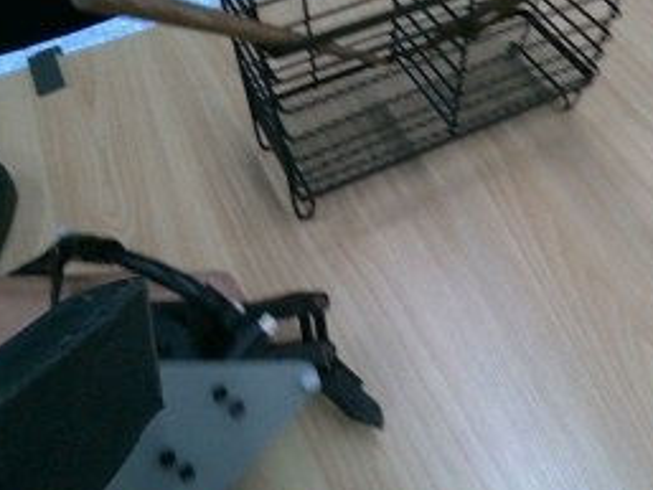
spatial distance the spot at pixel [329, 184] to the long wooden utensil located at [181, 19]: 0.173 m
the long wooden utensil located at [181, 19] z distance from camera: 0.183 m
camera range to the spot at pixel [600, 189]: 0.325 m
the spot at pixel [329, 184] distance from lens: 0.346 m
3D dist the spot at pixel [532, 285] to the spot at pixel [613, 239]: 0.059 m
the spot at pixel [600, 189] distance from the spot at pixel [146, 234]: 0.278 m
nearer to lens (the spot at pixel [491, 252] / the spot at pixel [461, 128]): the spot at pixel [491, 252]
